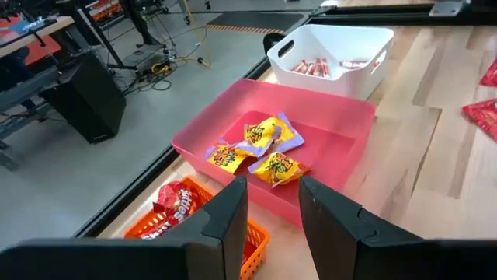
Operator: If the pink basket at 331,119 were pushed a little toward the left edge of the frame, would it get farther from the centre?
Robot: no
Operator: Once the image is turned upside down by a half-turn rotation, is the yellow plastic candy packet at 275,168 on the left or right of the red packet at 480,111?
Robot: right
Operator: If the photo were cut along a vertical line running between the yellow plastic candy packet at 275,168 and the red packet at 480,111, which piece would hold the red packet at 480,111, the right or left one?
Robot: right
